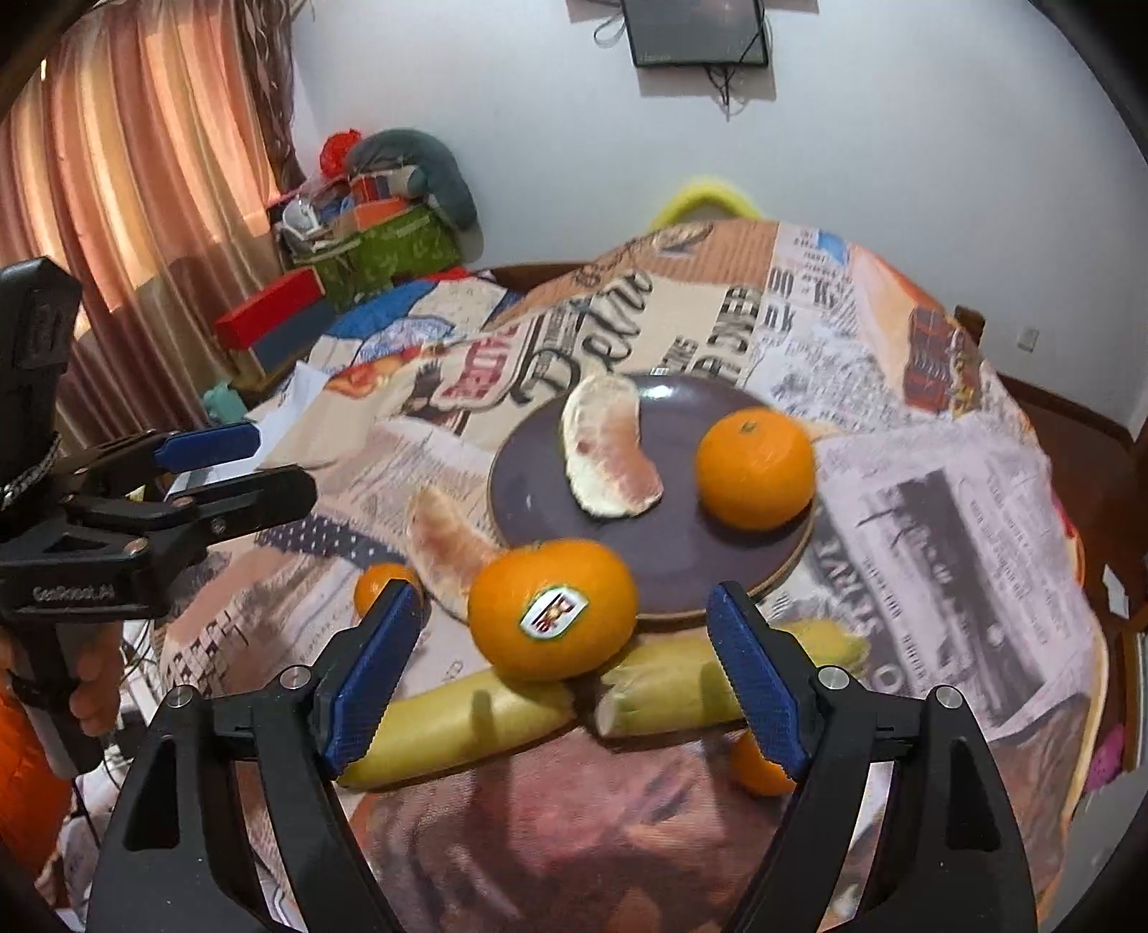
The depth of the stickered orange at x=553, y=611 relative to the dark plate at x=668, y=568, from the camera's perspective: closer.
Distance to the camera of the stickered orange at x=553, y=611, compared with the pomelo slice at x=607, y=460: closer.
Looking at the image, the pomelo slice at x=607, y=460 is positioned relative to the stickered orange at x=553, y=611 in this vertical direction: up.
